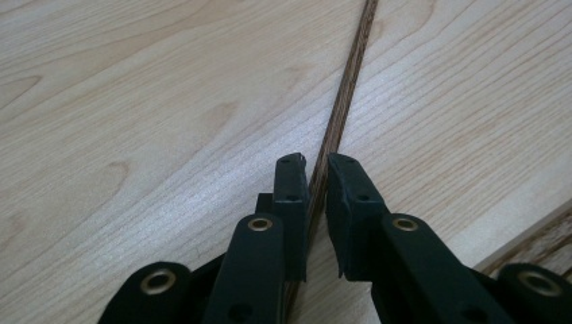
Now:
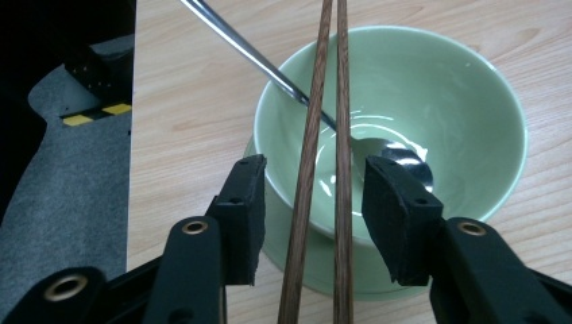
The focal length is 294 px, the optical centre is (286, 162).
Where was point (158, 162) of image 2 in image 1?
out of view
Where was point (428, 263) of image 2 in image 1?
on the gripper
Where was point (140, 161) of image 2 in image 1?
out of view
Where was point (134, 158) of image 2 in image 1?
out of view
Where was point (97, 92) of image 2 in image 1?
out of view
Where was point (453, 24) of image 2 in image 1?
[92, 114]
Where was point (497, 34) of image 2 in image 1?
[165, 126]
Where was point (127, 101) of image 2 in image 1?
out of view
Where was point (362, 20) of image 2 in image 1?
out of view
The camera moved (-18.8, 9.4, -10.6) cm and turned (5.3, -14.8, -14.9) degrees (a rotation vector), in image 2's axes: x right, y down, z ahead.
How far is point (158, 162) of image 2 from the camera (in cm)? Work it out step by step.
Same point in image 1: out of view, so can't triangulate
Estimated depth: about 22.6 cm
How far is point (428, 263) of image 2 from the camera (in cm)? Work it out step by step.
Same point in image 1: it moves with the camera, so can't triangulate
Estimated depth: about 7.6 cm
